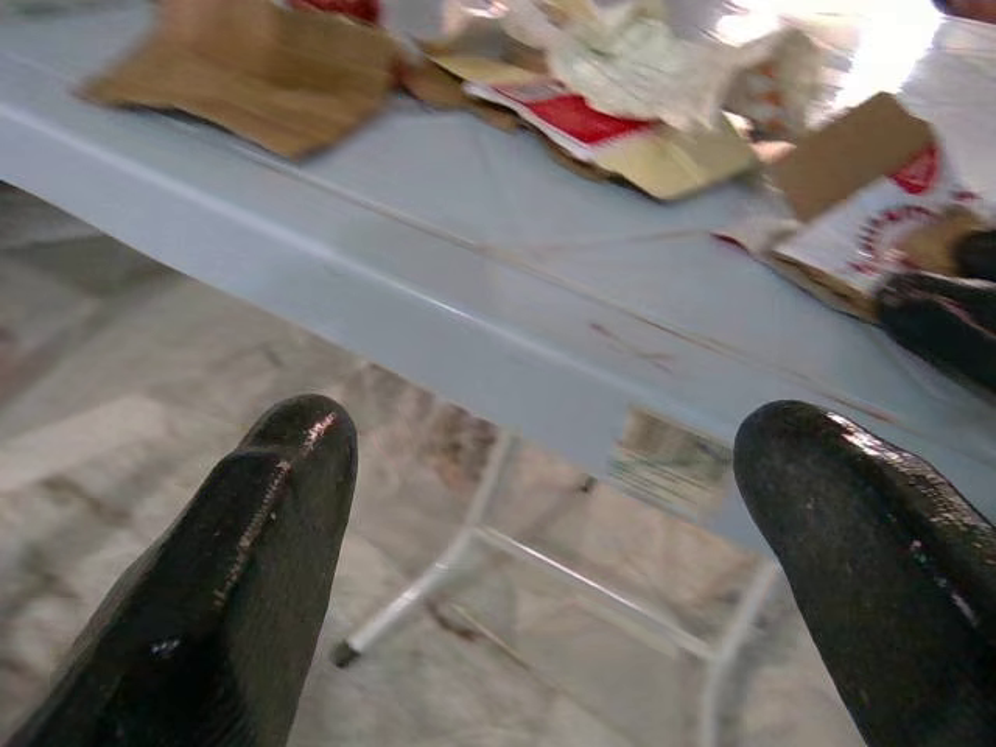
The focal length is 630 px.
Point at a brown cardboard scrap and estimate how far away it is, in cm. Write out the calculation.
Position in the image: (288, 78)
Edges: (146, 39), (381, 105)
Size in the image = √((381 - 146)² + (105 - 39)²) = 244 px
Physical size ≈ 10.8 cm
Distance from the camera = focal length × physical size / size in the image = 630 × 10.8 / 244 = 27.9 cm
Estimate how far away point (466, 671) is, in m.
0.84
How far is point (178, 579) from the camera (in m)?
0.06
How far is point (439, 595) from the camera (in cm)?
89.6
